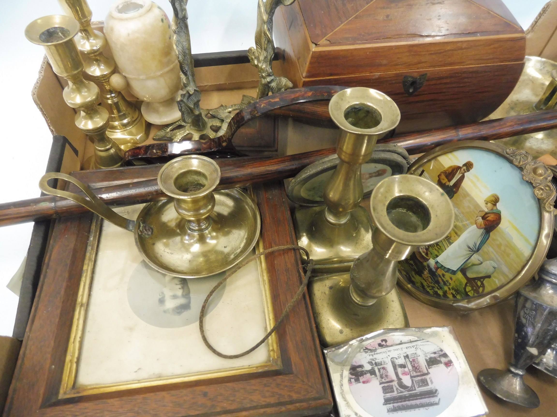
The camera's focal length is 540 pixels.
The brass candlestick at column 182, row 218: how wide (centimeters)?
About 11.1 cm.
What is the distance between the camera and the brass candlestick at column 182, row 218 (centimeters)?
About 50.2 cm.
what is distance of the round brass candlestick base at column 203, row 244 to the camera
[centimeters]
About 49.1 cm.
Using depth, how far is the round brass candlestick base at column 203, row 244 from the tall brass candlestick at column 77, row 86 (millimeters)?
About 196 mm.
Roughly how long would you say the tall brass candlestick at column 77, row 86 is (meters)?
About 0.156 m.
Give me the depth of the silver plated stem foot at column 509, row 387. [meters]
About 0.482 m.
